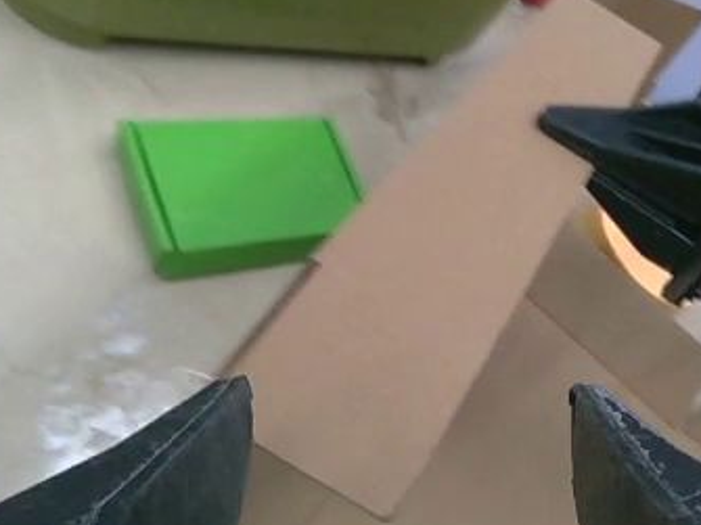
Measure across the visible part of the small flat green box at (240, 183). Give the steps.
Actual size ~ 8.8 cm
Edge pixels: (240, 120), (242, 271)
Size in pixels = sqrt((242 - 240)**2 + (271 - 120)**2) = 151 px
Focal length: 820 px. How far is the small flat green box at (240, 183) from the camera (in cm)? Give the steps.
Depth = focal length * actual size / size in pixels = 820 * 8.8 / 151 = 47.8 cm
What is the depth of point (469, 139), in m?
0.318
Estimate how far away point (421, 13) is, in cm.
53.7
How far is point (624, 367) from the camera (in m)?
0.578
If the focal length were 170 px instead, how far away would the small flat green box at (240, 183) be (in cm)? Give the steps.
Depth = focal length * actual size / size in pixels = 170 * 8.8 / 151 = 9.9 cm
